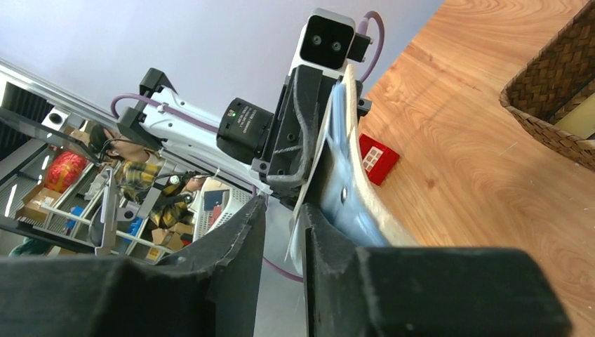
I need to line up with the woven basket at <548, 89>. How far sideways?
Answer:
27.1 cm right
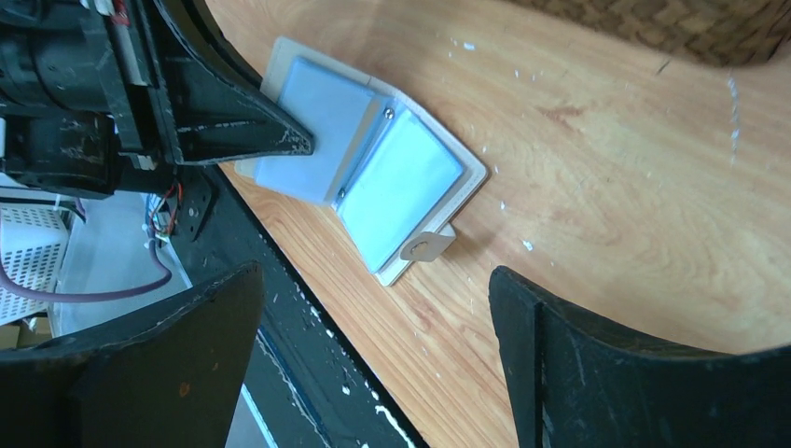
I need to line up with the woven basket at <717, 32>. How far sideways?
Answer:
12.3 cm right
